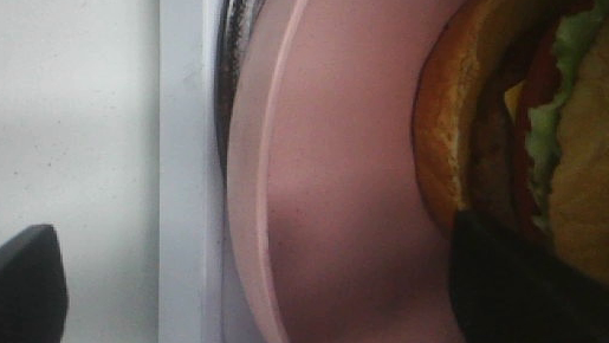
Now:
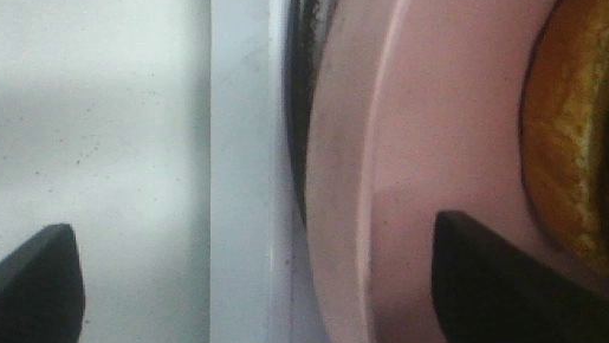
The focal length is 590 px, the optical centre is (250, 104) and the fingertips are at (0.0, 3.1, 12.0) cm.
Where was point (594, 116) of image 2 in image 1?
[459, 126]
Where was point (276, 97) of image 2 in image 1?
[208, 110]
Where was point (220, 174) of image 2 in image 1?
[166, 172]
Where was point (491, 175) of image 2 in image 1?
[389, 175]
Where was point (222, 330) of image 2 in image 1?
[168, 306]
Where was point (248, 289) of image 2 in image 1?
[190, 270]
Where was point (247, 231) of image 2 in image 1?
[187, 218]
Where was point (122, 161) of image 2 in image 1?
[86, 164]
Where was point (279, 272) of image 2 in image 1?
[213, 253]
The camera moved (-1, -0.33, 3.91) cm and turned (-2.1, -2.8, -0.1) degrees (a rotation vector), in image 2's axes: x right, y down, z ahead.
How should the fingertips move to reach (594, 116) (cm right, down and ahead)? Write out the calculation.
In image 1: (459, 126)
Lens distortion: small
Without the rotation = (459, 126) rotated by (2.1, 2.8, 0.1) degrees = (492, 105)
Parallax in x = 492 - 594 = -102 px
Pixels from centre = 492 - 250 = 242 px
Depth = (focal length · move right - pixels from centre · move ahead) / parallax = (590 · (-1) - 242 · 3.91) / (-102) = (-590 - 946.22) / (-102) = -1536.22 / (-102) = 15.1 cm
Right of the camera = (x - centre x) · depth / focal length = (594 - 250) · 15.1 / 590 = 8.8 cm
Down from the camera = (y - centre y) · depth / focal length = (116 - 104) · 15.1 / 590 = 0.3 cm
Offset = (right, down, depth) - fingertips = (8.8, 0.3, 15.1) - (0.0, 3.1, 12.0) = (8.8, -2.8, 3.1) cm
Is that point where the fingertips would close? no
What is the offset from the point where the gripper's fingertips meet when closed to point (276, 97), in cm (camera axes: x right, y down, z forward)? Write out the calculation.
In image 1: (208, 110)
Lens distortion: small
Without the rotation = (208, 110) rotated by (2.1, 2.8, 0.1) degrees = (237, 88)
Parallax in x = 237 - 276 = -39 px
Pixels from centre = 237 - 250 = -13 px
Depth = (focal length · move right - pixels from centre · move ahead) / parallax = (590 · (-1) - (-13) · 3.91) / (-39) = (-590 - (-50.83)) / (-39) = -539.17 / (-39) = 13.8 cm
Right of the camera = (x - centre x) · depth / focal length = (276 - 250) · 13.8 / 590 = 0.6 cm
Down from the camera = (y - centre y) · depth / focal length = (97 - 104) · 13.8 / 590 = -0.2 cm
Offset = (right, down, depth) - fingertips = (0.6, -0.2, 13.8) - (0.0, 3.1, 12.0) = (0.6, -3.3, 1.8) cm
Is that point where the fingertips would close? no
